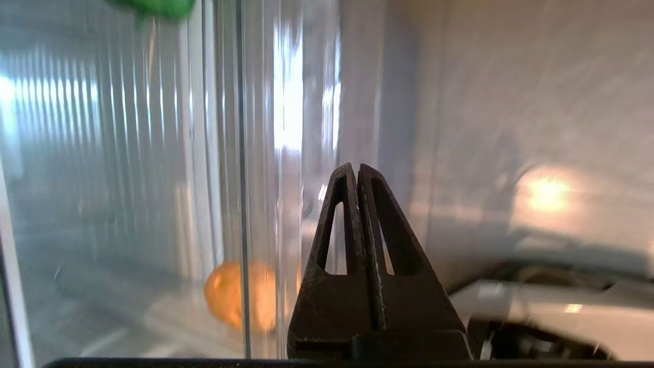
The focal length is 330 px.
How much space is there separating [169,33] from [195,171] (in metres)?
0.170

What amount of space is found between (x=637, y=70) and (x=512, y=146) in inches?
12.99

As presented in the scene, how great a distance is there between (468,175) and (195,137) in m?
0.874

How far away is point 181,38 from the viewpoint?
1.337 feet

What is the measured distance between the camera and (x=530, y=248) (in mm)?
997

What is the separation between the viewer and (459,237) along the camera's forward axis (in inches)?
42.77

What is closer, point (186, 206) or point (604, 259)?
point (186, 206)

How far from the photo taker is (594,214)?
92.9 centimetres

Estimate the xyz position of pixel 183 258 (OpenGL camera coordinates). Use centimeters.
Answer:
(-18.9, -10.0, -44.1)

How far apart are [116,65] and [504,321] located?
3.230 feet

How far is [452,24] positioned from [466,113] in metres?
0.275

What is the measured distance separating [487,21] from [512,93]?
8.81 inches

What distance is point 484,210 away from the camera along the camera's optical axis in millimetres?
1036

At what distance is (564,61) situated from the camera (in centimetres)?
88.3

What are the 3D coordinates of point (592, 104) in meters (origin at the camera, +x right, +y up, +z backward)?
(0.718, 0.213, -0.884)

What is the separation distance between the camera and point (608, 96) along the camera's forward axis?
0.868 metres

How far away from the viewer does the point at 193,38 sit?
41.7 cm

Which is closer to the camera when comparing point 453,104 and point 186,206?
point 186,206

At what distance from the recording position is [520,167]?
97.3cm

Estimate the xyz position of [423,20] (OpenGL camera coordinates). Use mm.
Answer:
(309, 518, -1050)

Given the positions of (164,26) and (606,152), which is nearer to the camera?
(164,26)
